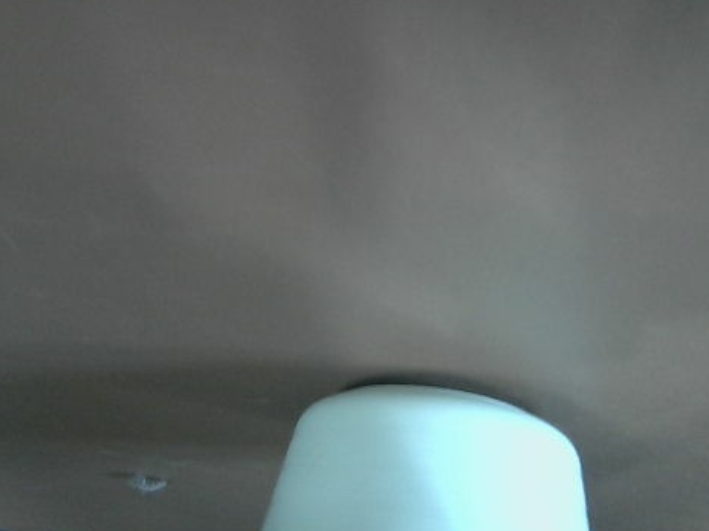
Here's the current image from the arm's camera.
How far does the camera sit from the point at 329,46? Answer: 7.2 cm.
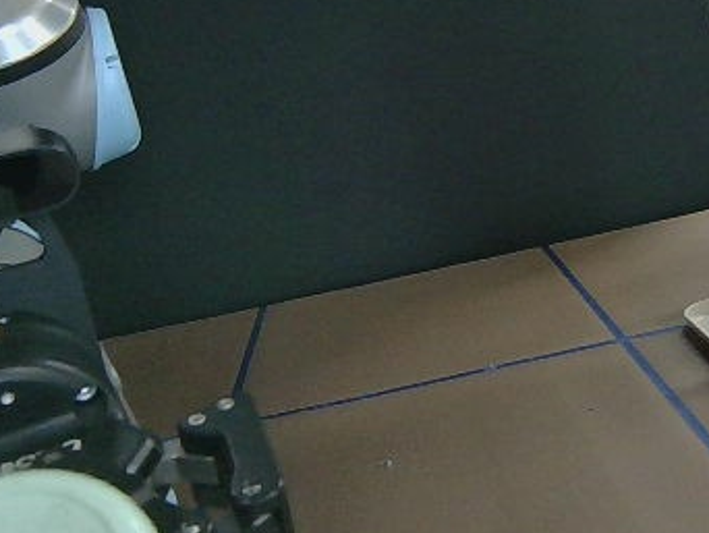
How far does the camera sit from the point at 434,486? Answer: 75.5 cm.
